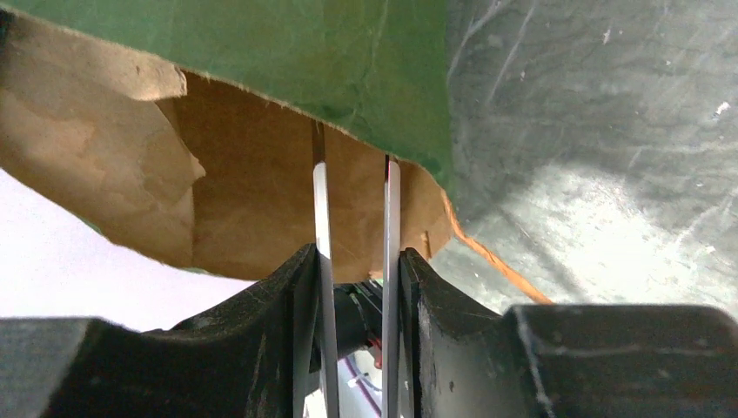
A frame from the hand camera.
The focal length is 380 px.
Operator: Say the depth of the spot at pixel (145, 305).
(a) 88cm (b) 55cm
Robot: b
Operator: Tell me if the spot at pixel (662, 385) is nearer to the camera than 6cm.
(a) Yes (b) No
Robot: a
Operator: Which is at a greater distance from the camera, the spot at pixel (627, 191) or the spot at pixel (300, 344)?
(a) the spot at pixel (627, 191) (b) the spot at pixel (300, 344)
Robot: a
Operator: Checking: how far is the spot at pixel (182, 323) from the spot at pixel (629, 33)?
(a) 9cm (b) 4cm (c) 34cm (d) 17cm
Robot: d
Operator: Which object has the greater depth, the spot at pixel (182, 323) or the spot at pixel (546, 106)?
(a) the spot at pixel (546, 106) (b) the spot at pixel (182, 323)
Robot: a
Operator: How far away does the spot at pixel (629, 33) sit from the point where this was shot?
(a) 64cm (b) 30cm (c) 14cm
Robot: c
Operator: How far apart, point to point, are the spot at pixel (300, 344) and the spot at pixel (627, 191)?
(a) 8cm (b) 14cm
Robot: b
